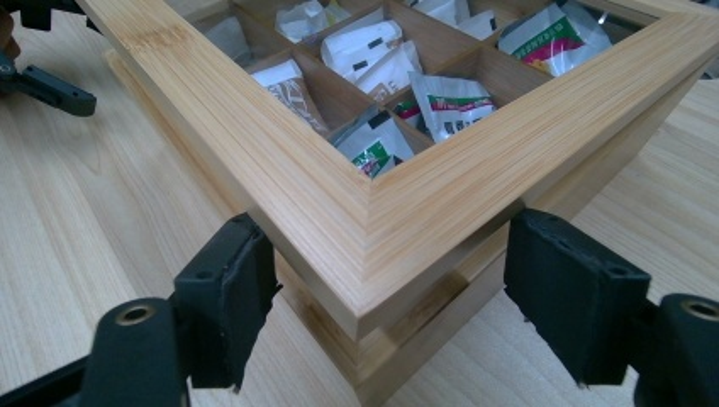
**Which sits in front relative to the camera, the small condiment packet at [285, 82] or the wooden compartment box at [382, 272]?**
the wooden compartment box

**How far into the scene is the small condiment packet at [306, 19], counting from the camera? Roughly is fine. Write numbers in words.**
nine inches

